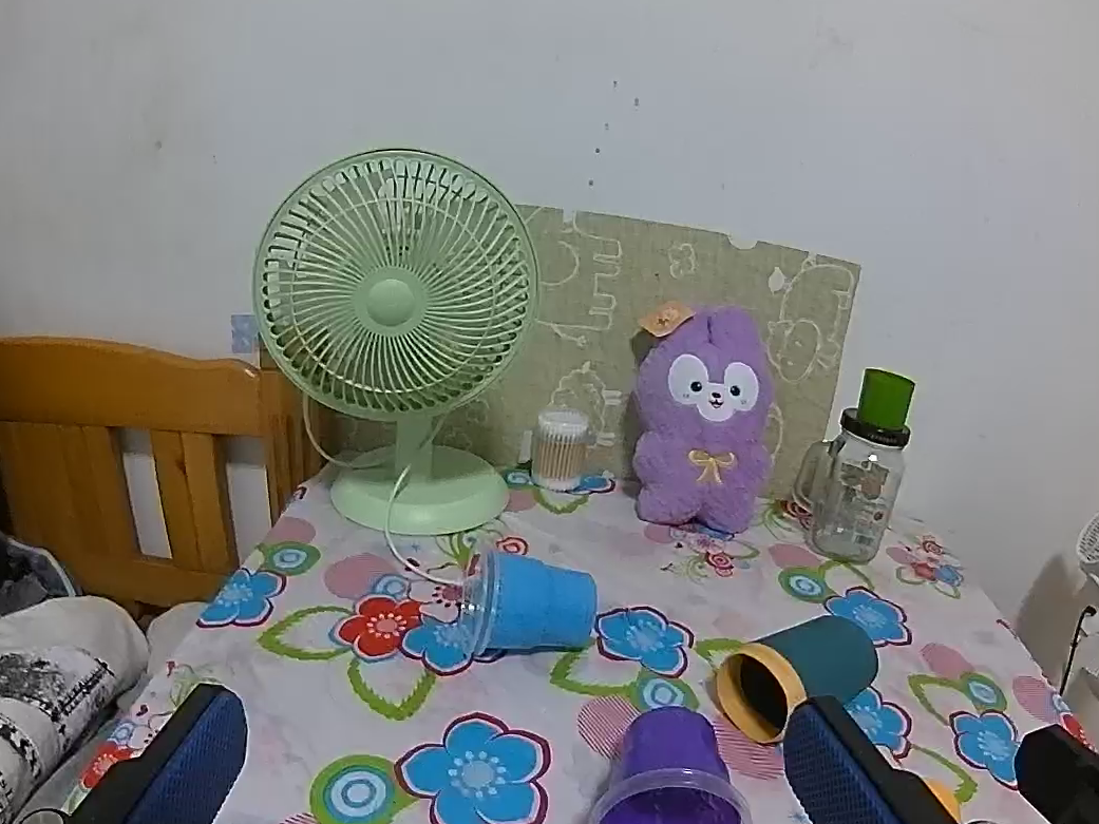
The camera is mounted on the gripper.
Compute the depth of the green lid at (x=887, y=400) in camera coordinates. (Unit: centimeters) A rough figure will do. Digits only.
53
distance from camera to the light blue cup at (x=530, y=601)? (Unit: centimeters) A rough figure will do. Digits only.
41
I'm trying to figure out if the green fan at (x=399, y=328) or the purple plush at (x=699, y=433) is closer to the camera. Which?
green fan
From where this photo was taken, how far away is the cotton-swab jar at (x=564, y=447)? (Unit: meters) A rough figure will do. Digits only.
0.67
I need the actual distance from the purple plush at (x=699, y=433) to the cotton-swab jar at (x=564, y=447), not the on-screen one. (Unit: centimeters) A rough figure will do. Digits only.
14
